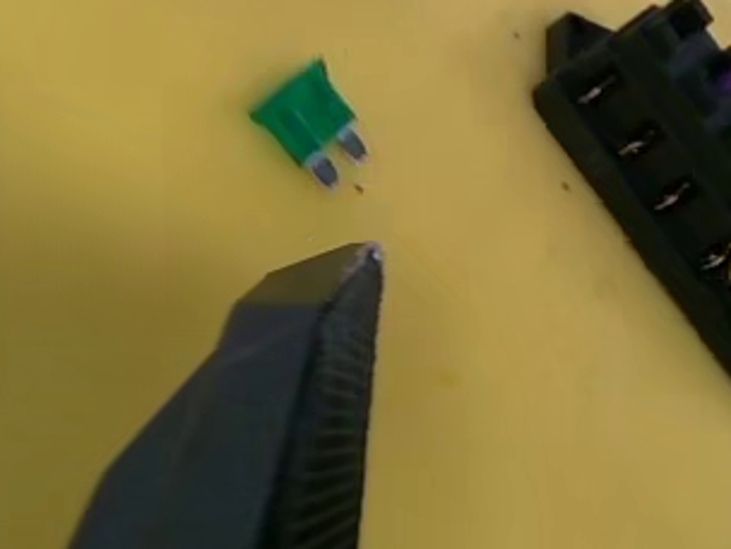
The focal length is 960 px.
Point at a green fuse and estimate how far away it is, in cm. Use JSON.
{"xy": [306, 116], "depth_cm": 15.6}
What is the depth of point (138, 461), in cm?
6.3
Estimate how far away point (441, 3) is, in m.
0.22
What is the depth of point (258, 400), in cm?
6.6
